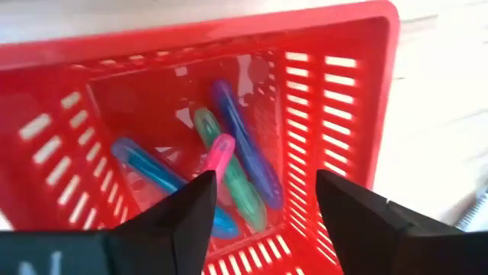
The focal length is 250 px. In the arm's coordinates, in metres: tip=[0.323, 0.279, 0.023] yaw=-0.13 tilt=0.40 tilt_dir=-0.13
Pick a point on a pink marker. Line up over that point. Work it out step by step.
Pink marker: pixel (221, 153)
Spot straight below the gripper: (247, 161)
Offset right in the picture: about -0.016 m
Offset up in the picture: about 0.010 m
Picture right, in the arm's axes = (cos(yaw), sin(yaw)) = (cos(-0.13), sin(-0.13)) = (0.992, -0.130)
Picture up, in the arm's axes = (-sin(yaw), cos(yaw)) = (0.130, 0.992)
Move = offset right * picture right + offset up * picture up = -0.016 * (0.992, -0.130) + 0.010 * (0.130, 0.992) = (-0.015, 0.012) m
New position = tip + move = (0.323, 0.279) + (-0.015, 0.012) = (0.308, 0.291) m
Length of the move = sqrt((-0.015)^2 + 0.012^2) = 0.019 m
Lined up already (within 0.02 m)? 0.019 < 0.02, so yes
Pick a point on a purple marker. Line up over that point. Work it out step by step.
Purple marker: pixel (244, 141)
Spot straight below the gripper: (247, 161)
Offset right in the picture: about -0.001 m
Offset up in the picture: about 0.011 m
Picture right, in the arm's axes = (cos(yaw), sin(yaw)) = (cos(-0.13), sin(-0.13)) = (0.992, -0.130)
Picture up, in the arm's axes = (-sin(yaw), cos(yaw)) = (0.130, 0.992)
Move = offset right * picture right + offset up * picture up = -0.001 * (0.992, -0.130) + 0.011 * (0.130, 0.992) = (0.000, 0.011) m
New position = tip + move = (0.323, 0.279) + (0.000, 0.011) = (0.323, 0.290) m
Length of the move = sqrt(0.000^2 + 0.011^2) = 0.011 m
Lined up already (within 0.02 m)? 0.011 < 0.02, so yes
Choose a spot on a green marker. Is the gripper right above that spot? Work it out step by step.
Green marker: pixel (232, 179)
Spot straight below the gripper: (247, 161)
Offset right in the picture: about -0.010 m
Offset up in the picture: about -0.007 m
Picture right, in the arm's axes = (cos(yaw), sin(yaw)) = (cos(-0.13), sin(-0.13)) = (0.992, -0.130)
Picture up, in the arm's axes = (-sin(yaw), cos(yaw)) = (0.130, 0.992)
Move = offset right * picture right + offset up * picture up = -0.010 * (0.992, -0.130) + (-0.007) * (0.130, 0.992) = (-0.011, -0.006) m
New position = tip + move = (0.323, 0.279) + (-0.011, -0.006) = (0.312, 0.273) m
Length of the move = sqrt((-0.011)^2 + (-0.006)^2) = 0.013 m
Lined up (within 0.02 m)? 0.013 < 0.02, so yes
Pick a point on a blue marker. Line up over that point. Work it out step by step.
Blue marker: pixel (152, 179)
Spot straight below the gripper: (247, 161)
Offset right in the picture: about -0.048 m
Offset up in the picture: about -0.002 m
Picture right, in the arm's axes = (cos(yaw), sin(yaw)) = (cos(-0.13), sin(-0.13)) = (0.992, -0.130)
Picture up, in the arm's axes = (-sin(yaw), cos(yaw)) = (0.130, 0.992)
Move = offset right * picture right + offset up * picture up = -0.048 * (0.992, -0.130) + (-0.002) * (0.130, 0.992) = (-0.048, 0.004) m
New position = tip + move = (0.323, 0.279) + (-0.048, 0.004) = (0.275, 0.283) m
Length of the move = sqrt((-0.048)^2 + 0.004^2) = 0.048 m
Lined up already (within 0.02 m)? 0.048 >= 0.02, so no
